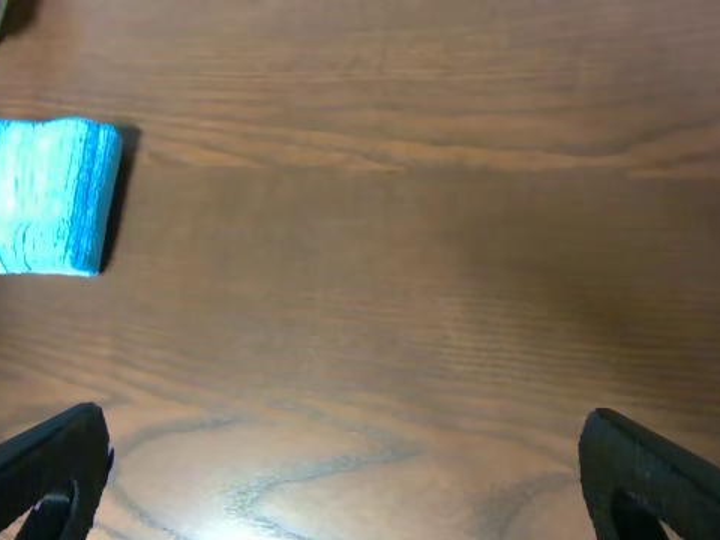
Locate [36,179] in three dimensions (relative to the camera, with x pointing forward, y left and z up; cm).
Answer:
(34.8, 24.0, 6.7)

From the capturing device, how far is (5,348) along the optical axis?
0.348 m

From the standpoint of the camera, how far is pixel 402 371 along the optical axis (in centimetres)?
29.3

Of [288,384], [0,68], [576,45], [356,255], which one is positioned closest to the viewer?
[288,384]

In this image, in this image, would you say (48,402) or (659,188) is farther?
(48,402)

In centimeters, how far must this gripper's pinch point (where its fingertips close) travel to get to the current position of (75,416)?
4.9

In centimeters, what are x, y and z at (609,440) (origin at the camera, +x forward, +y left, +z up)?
(8.4, -4.2, -2.9)

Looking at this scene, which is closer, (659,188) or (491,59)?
(659,188)

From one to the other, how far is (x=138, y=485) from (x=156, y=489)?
0.013m

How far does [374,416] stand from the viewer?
0.287 metres

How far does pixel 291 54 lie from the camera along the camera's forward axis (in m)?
0.393

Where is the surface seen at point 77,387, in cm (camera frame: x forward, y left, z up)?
(32.7, 19.6, -8.2)

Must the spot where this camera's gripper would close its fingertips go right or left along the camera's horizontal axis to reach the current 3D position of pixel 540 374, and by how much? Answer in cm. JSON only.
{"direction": "right", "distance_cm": 10.6}

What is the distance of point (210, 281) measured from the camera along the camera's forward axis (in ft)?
1.105

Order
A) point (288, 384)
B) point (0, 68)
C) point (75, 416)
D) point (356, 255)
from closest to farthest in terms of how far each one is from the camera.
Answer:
point (75, 416) < point (288, 384) < point (356, 255) < point (0, 68)

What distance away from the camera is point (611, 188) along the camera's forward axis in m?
0.308

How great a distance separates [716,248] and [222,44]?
391 mm

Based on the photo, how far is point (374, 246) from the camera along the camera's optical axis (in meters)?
0.324

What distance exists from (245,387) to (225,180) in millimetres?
156

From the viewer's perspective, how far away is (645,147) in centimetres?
31.3

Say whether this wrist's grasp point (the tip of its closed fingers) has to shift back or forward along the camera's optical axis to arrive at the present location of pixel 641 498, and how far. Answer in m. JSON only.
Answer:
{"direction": "back", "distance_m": 0.019}

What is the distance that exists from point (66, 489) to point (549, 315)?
0.263 m

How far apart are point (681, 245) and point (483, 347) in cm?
12.9

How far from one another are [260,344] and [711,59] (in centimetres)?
35.0

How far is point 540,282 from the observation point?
0.296m

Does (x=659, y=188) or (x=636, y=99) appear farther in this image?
(x=636, y=99)

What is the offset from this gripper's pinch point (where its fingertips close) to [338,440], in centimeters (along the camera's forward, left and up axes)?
(19.1, 0.9, -6.6)
